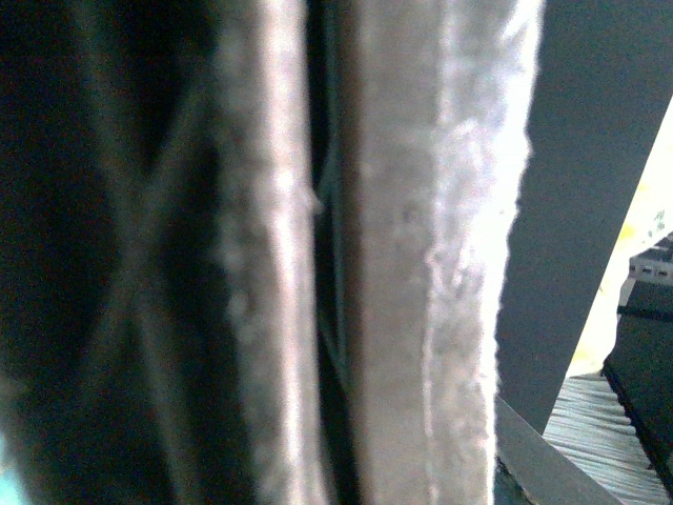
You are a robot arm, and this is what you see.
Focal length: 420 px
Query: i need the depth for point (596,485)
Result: That's 68 millimetres.
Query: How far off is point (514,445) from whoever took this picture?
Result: I'd say 74 millimetres.
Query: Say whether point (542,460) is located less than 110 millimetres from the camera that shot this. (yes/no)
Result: Yes.
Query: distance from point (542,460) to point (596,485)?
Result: That's roughly 8 millimetres.
